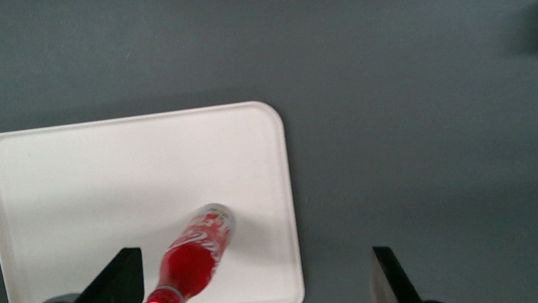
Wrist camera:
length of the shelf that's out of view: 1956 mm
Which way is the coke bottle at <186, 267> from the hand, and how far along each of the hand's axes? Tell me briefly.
It needs 6.9 centimeters to the left, 9.3 centimeters down and 16.4 centimeters forward.

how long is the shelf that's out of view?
1956 mm

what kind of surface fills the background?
a plain dark grey surface

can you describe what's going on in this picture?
a pale, round-cornered tray sits on the left with a small red and clear bottle on it. the rest of the view is mostly a plain dark grey surface, and the dark tips of a gripper poke in from the bottom edge.

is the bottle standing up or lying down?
it's lying on its side.

